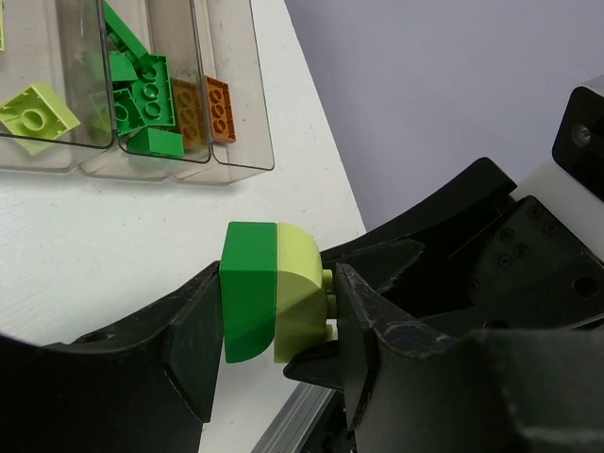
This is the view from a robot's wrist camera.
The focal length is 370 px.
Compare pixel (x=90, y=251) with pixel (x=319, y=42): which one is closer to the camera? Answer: Pixel (x=90, y=251)
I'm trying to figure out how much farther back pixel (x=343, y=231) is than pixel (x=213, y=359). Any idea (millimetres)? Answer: 446 mm
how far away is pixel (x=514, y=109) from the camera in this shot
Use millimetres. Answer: 506 mm
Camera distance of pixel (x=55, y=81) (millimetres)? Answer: 266 mm
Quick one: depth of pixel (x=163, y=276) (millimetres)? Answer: 314 mm
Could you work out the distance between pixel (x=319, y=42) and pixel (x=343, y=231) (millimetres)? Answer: 307 mm
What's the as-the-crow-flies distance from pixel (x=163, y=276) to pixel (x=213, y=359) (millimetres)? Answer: 210 mm
